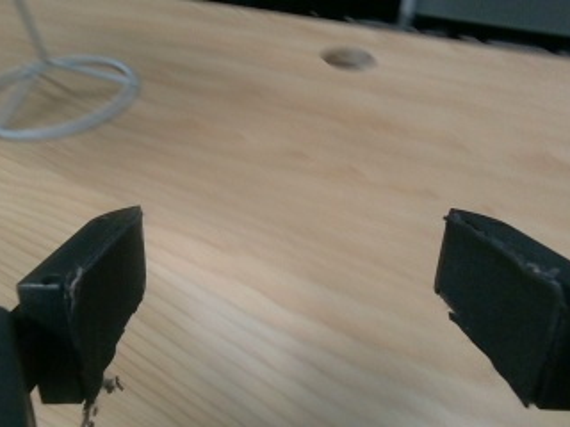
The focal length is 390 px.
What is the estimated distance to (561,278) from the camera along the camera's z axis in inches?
2.69

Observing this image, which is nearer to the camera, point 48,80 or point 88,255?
point 88,255

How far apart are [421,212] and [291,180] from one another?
8.0 cm

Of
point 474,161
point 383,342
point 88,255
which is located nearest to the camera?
point 88,255

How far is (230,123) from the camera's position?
29.6 cm

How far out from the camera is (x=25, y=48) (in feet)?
1.303

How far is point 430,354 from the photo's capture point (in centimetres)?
17.1

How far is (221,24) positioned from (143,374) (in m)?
0.426

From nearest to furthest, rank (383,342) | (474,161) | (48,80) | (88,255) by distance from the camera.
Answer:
(88,255), (383,342), (474,161), (48,80)

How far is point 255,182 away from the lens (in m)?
0.248

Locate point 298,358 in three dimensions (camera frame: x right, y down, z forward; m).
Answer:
(0.005, 0.062, 0.166)

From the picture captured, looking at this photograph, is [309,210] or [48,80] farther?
[48,80]

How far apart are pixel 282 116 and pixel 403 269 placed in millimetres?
160

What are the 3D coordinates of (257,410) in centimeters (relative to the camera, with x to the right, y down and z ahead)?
(-1.1, 7.7, 15.0)

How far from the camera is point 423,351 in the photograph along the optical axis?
6.78 inches

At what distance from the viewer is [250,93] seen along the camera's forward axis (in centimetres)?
33.4

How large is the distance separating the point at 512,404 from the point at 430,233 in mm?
90

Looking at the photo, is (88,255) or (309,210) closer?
(88,255)

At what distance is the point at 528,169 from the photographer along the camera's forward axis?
0.878ft

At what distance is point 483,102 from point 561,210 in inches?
5.00

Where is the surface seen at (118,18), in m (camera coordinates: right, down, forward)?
(-0.210, -0.246, 0.468)

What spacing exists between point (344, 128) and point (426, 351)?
0.176 metres

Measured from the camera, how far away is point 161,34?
433 millimetres
